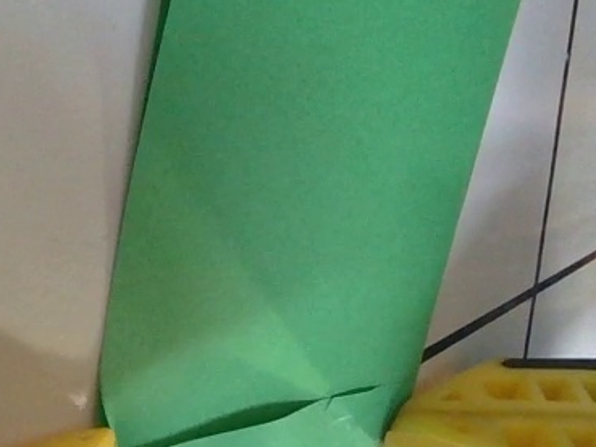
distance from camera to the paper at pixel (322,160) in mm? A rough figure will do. 119
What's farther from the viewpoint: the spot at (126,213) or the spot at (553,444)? spot at (553,444)
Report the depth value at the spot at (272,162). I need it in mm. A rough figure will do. 109
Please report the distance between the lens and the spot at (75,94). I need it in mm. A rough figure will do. 79
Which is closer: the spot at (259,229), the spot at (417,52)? spot at (259,229)
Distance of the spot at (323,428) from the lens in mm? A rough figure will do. 138
